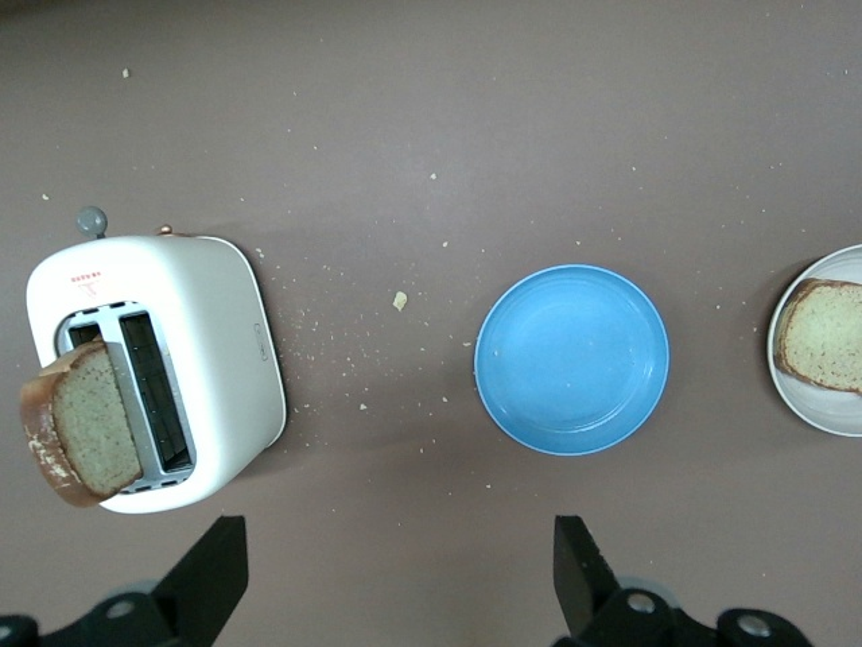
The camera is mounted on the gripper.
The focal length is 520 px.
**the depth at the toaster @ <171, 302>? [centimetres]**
around 39.7 centimetres

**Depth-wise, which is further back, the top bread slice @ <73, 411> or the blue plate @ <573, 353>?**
the blue plate

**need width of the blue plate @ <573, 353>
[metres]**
around 0.198 metres

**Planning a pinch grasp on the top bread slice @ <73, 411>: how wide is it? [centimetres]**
around 7.5 centimetres

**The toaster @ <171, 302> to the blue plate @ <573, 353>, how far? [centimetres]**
around 38.0 centimetres

